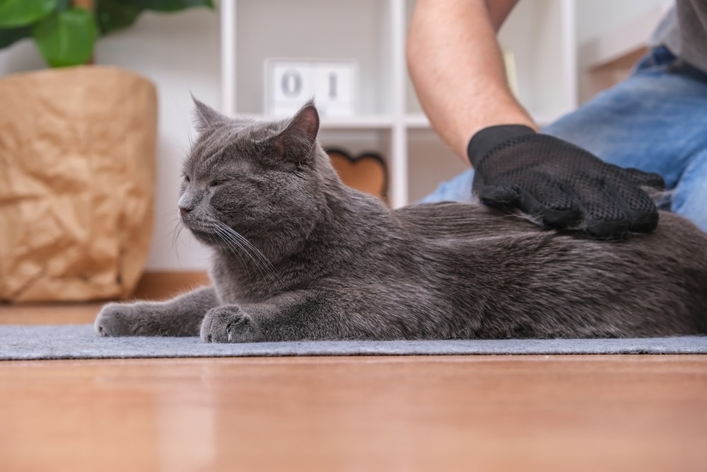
At what distance from the camera does the black grooming glove at pixel (560, 182) appear in centimeters?
Answer: 114.4
Report the depth value at the spot at (226, 145). Use centimeters.
Answer: 109.5
Judge whether the spot at (479, 216) lies more than 200 cm away from the camera.
Answer: no
Could you tell me how far apart the black grooming glove at pixel (560, 182) and the spot at (479, 216) really are in centimeters?
Answer: 8.2
How far from the camera would you say the spot at (534, 183) is in centimeters?
Answer: 114.4
Find the distance between the spot at (337, 207) and the camera. Use centimeters.
Answer: 110.5
What's the 3D distance the spot at (226, 145) to the spot at (534, 183) in centimeters?
Answer: 29.0
